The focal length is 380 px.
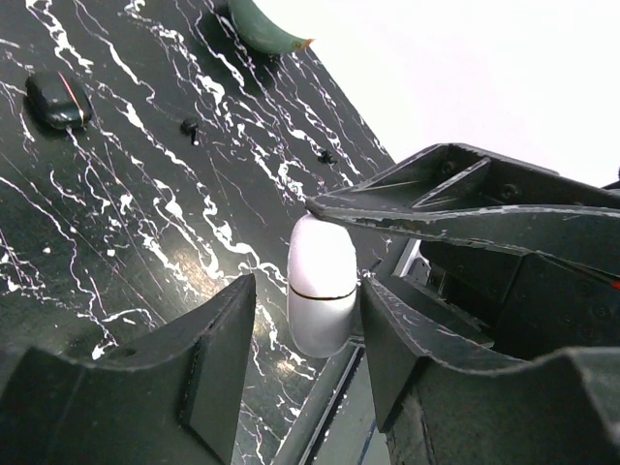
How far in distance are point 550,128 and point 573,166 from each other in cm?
8.3

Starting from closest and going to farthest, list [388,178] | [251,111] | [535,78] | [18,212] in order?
1. [388,178]
2. [18,212]
3. [251,111]
4. [535,78]

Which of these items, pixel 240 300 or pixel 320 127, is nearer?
pixel 240 300

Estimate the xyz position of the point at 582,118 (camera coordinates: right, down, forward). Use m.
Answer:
(0.443, -0.192, 0.610)

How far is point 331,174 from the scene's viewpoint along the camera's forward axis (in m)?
0.59

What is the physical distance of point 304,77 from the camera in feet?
2.05

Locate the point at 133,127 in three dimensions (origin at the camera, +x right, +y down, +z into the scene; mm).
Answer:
(-189, -115, 399)

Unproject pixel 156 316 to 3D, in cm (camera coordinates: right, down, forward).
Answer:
(-14.5, 7.5, 35.1)

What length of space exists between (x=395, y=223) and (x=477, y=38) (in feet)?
2.03

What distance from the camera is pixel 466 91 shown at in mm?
661

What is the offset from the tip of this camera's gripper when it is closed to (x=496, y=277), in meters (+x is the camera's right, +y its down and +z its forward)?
(0.084, -0.001, 0.017)

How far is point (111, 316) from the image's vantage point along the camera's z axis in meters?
0.33

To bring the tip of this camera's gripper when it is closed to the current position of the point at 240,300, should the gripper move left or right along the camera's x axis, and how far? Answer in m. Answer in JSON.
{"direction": "left", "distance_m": 0.021}

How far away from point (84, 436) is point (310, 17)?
2.136 feet

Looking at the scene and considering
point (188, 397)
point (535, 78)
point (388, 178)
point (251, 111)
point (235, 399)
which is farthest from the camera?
point (535, 78)

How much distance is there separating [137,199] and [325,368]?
28.8 cm

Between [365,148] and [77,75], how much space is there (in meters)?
0.45

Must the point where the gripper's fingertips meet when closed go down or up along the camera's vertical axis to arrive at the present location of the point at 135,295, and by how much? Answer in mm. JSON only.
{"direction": "down", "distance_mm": 36}

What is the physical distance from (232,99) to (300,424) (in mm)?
412

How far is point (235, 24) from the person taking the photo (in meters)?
0.54

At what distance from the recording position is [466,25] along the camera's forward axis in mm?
603

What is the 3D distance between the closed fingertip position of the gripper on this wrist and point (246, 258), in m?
0.30

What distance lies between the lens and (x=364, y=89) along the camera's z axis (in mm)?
725

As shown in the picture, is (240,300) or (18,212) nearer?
(240,300)

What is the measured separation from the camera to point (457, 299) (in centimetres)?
19.5

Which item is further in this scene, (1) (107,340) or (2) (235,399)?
(1) (107,340)

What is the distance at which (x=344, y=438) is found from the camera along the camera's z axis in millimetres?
438
